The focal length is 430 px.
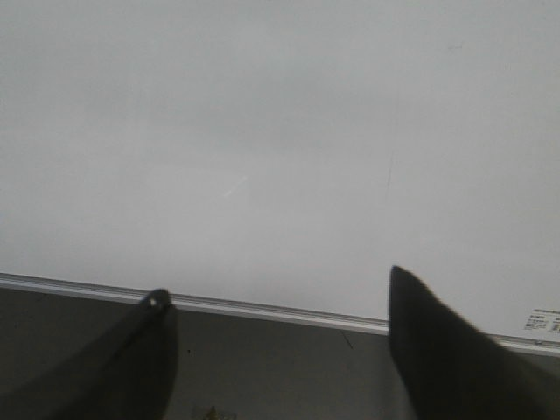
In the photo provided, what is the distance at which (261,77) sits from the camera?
0.292 metres

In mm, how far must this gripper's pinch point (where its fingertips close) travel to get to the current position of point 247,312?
294

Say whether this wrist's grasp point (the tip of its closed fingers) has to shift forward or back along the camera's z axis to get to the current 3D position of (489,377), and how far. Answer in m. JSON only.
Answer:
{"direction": "back", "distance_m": 0.046}

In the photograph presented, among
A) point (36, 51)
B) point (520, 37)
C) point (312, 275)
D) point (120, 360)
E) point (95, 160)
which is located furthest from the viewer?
point (312, 275)

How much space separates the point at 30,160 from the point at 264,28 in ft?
0.688

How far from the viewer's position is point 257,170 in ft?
1.079

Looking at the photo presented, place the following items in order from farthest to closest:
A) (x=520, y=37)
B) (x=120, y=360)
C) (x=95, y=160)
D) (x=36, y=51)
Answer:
(x=95, y=160) → (x=36, y=51) → (x=520, y=37) → (x=120, y=360)

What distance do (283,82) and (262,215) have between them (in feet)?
0.361

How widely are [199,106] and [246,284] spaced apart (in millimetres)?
169

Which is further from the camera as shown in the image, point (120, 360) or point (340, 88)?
point (340, 88)

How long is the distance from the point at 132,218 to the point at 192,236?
51 millimetres

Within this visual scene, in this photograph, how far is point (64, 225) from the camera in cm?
37.0

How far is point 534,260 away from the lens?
0.354m

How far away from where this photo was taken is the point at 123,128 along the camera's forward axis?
0.319m

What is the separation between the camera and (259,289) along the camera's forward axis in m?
0.393

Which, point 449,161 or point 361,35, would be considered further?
point 449,161

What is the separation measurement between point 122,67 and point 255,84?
0.299 ft

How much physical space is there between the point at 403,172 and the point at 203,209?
160mm

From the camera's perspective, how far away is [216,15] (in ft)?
0.901

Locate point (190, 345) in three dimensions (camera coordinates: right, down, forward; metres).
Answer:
(-0.211, 0.351, 1.048)

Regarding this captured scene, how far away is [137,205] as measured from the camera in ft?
1.160

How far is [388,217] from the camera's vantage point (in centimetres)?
34.3

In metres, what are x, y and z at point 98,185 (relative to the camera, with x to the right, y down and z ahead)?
(-0.143, -0.011, 0.347)

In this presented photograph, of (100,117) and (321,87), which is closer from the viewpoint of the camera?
(321,87)

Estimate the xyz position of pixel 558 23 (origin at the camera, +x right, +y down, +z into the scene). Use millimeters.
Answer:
(170, -107, 263)

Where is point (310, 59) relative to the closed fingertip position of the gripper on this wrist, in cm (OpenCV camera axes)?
(1.9, -12.5, 16.8)

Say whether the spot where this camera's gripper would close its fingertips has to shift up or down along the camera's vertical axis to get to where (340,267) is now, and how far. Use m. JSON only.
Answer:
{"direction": "down", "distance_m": 0.026}
